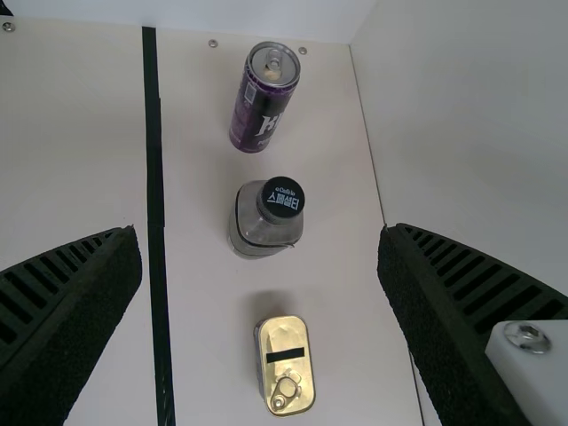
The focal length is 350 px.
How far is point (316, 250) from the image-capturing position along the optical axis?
0.47m

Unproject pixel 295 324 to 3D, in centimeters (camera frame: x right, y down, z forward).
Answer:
(1.3, 12.4, 38.8)

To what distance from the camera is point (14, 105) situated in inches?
16.41

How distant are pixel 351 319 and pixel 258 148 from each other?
0.26m

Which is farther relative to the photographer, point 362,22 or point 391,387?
point 362,22

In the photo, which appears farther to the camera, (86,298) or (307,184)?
(307,184)

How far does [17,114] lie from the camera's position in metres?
0.41

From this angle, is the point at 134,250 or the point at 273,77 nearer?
the point at 134,250

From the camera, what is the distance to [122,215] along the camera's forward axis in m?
0.41

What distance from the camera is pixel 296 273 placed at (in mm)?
452

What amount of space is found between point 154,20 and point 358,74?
31.3 cm

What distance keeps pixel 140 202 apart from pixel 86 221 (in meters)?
0.06

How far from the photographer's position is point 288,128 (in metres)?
0.51

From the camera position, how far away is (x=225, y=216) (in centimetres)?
44.8

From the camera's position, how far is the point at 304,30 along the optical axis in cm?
53.9

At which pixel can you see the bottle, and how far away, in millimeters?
(257,226), 320 millimeters

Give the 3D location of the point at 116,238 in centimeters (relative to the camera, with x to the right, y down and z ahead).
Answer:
(-4.7, 0.7, 9.7)

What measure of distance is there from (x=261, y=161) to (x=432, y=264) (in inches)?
16.16
